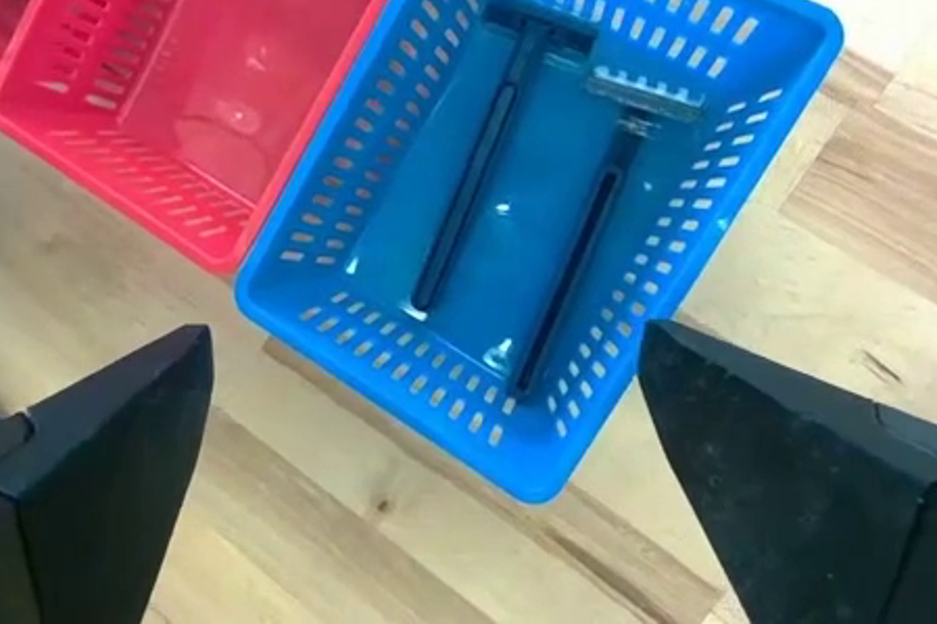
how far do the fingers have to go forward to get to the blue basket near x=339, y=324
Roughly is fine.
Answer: 11cm.
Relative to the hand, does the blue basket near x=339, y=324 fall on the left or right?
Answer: Left.
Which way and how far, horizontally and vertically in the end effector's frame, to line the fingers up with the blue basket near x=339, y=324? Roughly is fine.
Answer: 2cm left; 5cm down.
